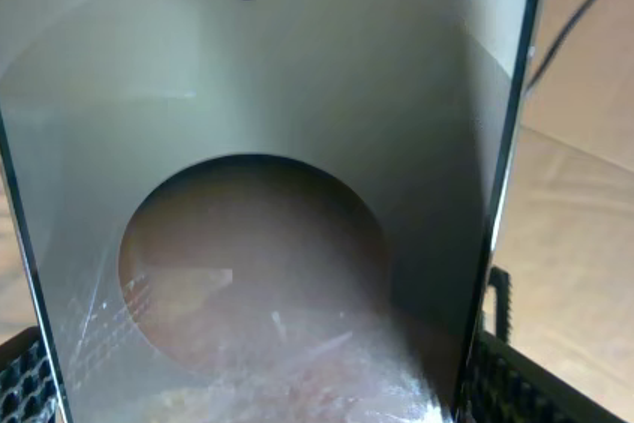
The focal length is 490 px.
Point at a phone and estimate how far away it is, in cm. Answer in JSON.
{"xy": [254, 93], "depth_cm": 6.9}
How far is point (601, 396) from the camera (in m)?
0.77
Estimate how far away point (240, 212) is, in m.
0.08
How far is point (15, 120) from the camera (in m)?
0.07
